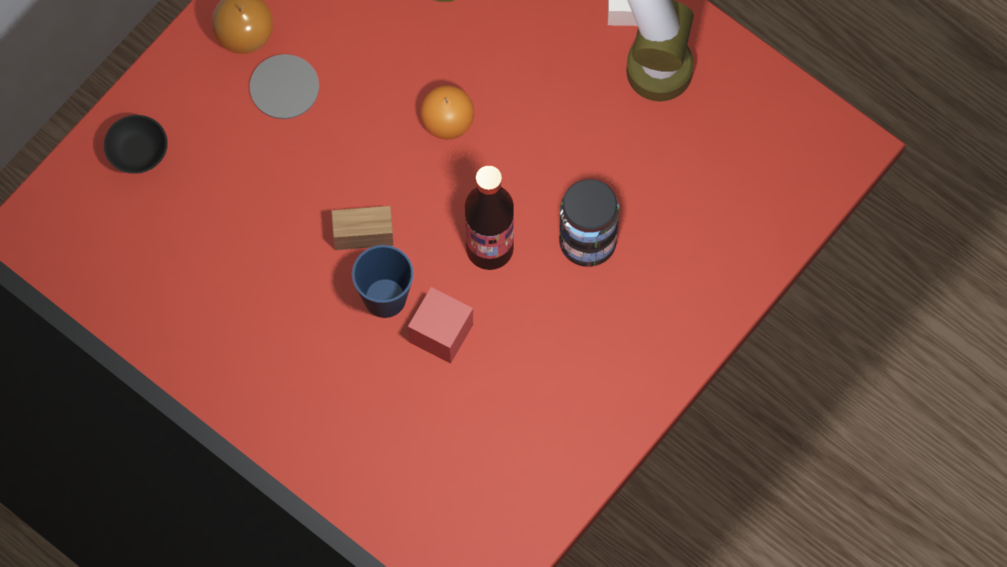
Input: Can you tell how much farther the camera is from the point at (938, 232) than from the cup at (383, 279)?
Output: The point at (938, 232) is 0.74 m farther back.
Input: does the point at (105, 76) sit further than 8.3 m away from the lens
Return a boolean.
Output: false
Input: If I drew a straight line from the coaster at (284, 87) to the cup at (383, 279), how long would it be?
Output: I get 0.29 m.
